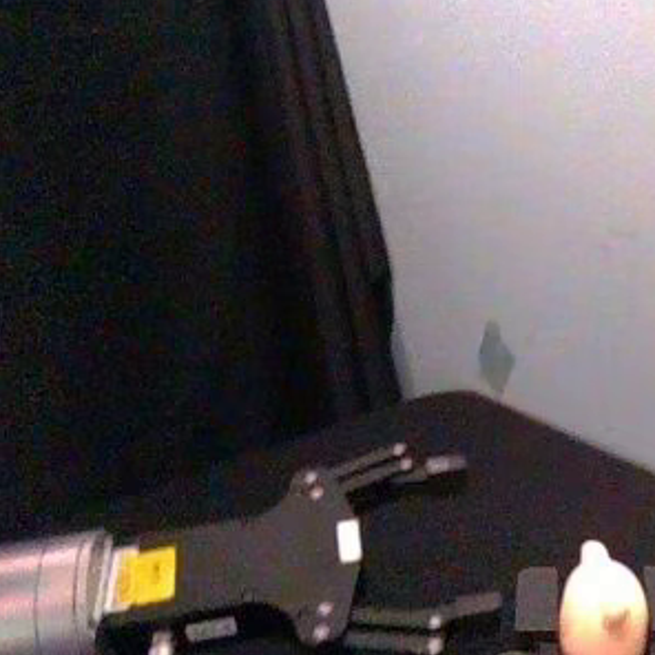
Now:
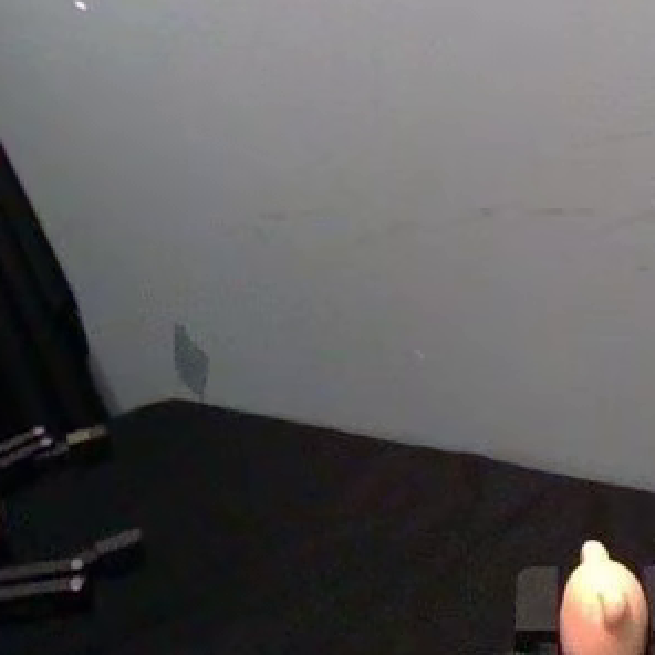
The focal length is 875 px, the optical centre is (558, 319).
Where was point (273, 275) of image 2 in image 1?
[606, 294]
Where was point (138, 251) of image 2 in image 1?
[465, 241]
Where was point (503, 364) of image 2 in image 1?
out of view
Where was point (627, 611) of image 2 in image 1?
moved
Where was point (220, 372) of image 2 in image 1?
[524, 376]
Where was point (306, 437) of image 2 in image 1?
[608, 467]
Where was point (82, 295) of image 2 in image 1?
[400, 271]
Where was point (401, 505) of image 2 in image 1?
out of view
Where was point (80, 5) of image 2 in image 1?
out of view
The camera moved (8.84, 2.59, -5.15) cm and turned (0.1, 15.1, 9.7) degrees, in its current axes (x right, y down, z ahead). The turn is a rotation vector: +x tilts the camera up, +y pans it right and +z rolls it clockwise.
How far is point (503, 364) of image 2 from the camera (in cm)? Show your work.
Same point in image 1: out of view, so can't triangulate
Depth by eye ≈ 57.2 cm
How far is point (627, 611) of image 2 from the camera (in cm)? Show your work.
Same point in image 1: it moved, so can't triangulate
Depth by eye ≈ 14.4 cm
